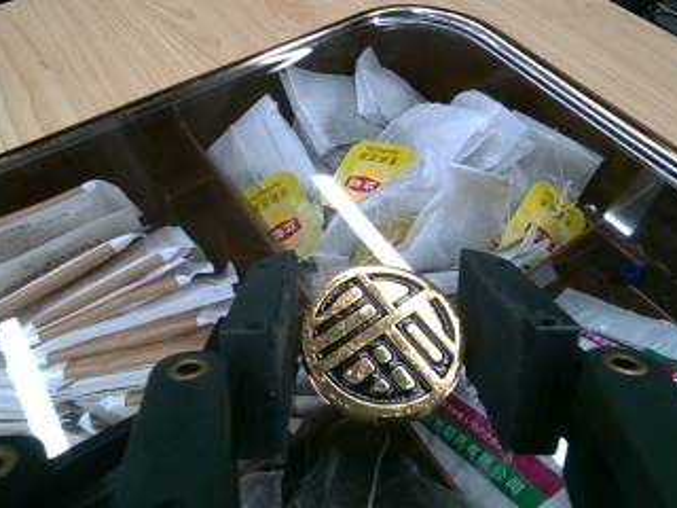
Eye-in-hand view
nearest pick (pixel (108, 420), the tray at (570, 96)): pixel (108, 420)
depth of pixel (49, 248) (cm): 14.8
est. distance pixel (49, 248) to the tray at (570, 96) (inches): 7.5
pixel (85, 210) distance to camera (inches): 6.1
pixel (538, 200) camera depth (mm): 176
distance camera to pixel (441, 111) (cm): 17.6
